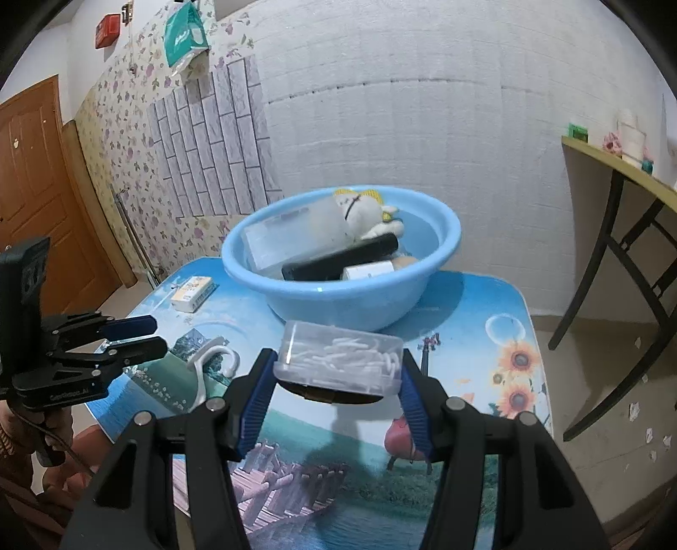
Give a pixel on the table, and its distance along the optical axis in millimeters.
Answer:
(212, 364), 249 millimeters

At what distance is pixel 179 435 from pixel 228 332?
240 mm

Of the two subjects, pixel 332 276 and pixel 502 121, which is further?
pixel 502 121

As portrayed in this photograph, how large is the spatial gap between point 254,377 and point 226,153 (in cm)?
94.9

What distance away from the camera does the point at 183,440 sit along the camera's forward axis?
0.06m

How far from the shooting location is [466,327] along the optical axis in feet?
0.81

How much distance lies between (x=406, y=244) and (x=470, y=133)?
0.49m

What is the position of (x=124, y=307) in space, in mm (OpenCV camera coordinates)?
(-1493, 159, 1382)

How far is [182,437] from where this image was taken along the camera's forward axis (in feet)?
0.20

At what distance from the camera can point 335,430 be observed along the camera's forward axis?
18.1cm

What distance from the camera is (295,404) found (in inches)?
8.04

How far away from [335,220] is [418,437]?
23.7 cm

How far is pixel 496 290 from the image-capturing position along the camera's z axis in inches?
11.21

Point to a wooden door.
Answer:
[39, 189]

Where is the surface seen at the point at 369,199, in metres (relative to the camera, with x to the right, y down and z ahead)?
(0.042, -0.109, 0.318)

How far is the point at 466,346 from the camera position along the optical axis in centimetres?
22.8

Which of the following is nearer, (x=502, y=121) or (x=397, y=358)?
(x=397, y=358)

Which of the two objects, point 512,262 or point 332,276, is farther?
point 512,262

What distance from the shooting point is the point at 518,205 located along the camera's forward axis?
0.60 meters
